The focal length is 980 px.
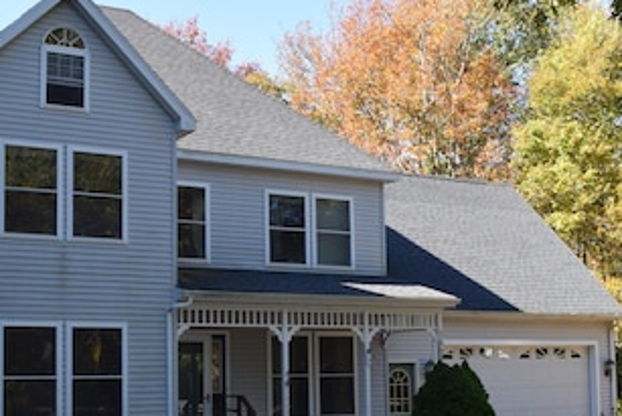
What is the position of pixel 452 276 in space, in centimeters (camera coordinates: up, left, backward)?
(-148, -301, -2106)

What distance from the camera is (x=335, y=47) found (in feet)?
120

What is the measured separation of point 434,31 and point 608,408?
53.3 ft

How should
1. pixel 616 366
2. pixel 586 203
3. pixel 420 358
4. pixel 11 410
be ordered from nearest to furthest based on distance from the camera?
pixel 11 410, pixel 420 358, pixel 616 366, pixel 586 203

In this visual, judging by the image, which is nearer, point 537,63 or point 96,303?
point 96,303

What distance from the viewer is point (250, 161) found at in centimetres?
1716

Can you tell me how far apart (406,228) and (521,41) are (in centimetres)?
1849

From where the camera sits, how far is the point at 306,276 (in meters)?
17.4

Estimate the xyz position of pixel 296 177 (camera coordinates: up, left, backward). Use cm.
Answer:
(54, 27, -1795)

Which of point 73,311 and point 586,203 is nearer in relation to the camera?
point 73,311

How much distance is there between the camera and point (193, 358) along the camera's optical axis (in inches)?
657

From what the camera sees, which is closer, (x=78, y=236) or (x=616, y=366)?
(x=78, y=236)

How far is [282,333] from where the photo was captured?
51.1ft

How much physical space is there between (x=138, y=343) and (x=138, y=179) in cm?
254

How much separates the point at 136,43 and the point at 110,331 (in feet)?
23.8

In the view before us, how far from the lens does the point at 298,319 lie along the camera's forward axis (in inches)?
632

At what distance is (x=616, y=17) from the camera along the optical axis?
9.34 m

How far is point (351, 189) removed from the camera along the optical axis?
18.6 m

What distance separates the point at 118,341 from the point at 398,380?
264 inches

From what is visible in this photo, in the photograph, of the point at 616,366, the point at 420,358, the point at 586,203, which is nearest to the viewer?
the point at 420,358

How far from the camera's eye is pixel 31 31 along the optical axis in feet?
48.4

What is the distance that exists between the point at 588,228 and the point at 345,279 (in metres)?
17.8

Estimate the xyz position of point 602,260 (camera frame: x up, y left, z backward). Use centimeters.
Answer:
(-181, -979, -3362)
